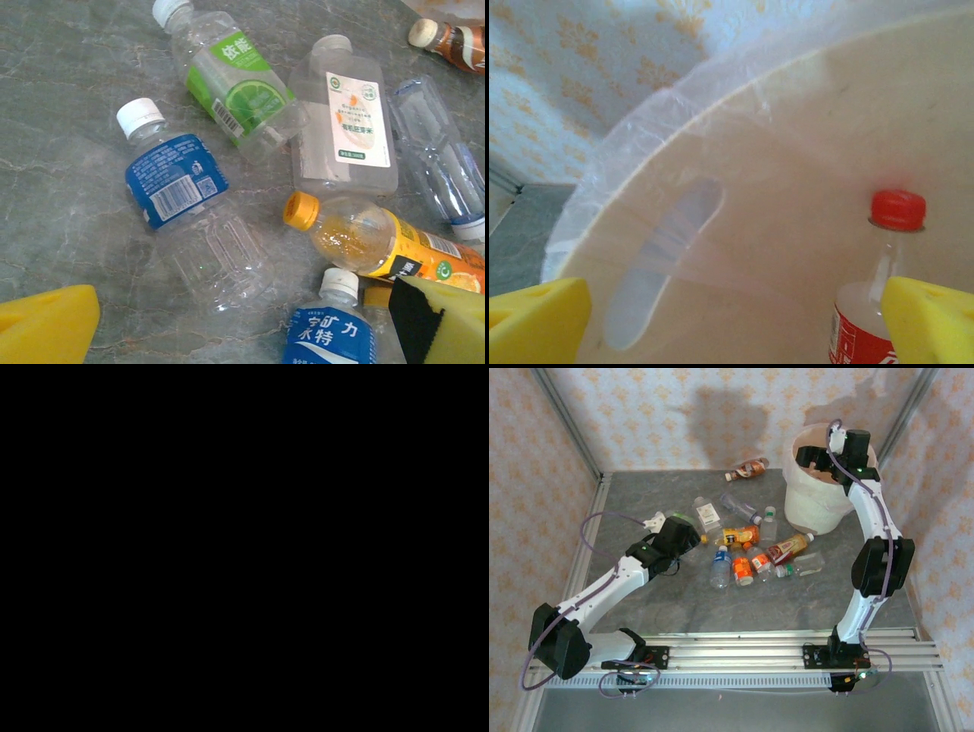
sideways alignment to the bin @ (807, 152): Right by 0.037 m
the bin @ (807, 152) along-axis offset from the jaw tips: 0.075 m
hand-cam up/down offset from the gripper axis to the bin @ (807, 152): Up by 0.018 m
